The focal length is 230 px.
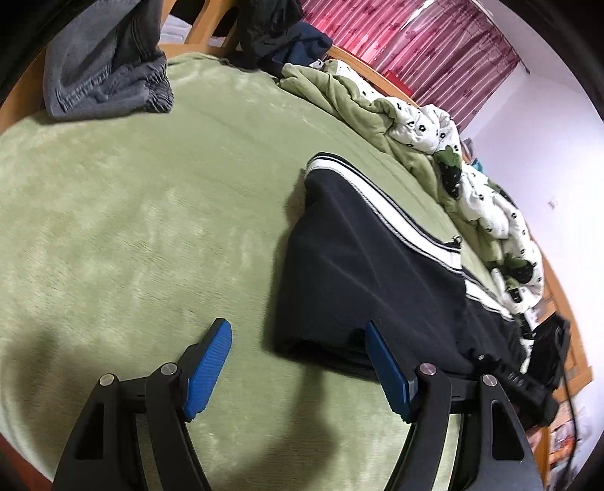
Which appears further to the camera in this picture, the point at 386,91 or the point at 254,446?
the point at 386,91

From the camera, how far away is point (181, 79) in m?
0.29

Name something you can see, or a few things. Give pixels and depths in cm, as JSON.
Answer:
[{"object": "green blanket", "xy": [132, 227], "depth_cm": 11.6}, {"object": "black pants", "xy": [359, 272], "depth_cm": 16.2}, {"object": "crumpled quilt", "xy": [415, 125], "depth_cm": 61.9}]

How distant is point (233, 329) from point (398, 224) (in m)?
0.23

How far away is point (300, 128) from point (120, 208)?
371 millimetres

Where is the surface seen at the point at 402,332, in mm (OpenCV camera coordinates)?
(81, 55, 162)

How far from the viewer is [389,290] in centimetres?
18.9

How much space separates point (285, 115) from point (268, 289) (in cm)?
41.4

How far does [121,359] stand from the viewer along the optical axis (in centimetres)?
7.5

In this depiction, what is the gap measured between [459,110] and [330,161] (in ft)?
8.88

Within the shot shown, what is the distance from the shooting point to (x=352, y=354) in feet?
0.41

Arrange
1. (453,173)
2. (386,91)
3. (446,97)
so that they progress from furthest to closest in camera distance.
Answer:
(446,97) → (386,91) → (453,173)

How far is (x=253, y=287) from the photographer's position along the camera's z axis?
14.1cm

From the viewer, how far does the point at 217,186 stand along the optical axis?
0.595ft

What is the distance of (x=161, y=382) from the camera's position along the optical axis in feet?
0.20

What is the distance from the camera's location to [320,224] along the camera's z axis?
168 millimetres

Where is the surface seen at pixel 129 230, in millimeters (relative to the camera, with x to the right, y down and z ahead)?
(-103, -19, 113)

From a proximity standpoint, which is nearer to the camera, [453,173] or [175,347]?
[175,347]
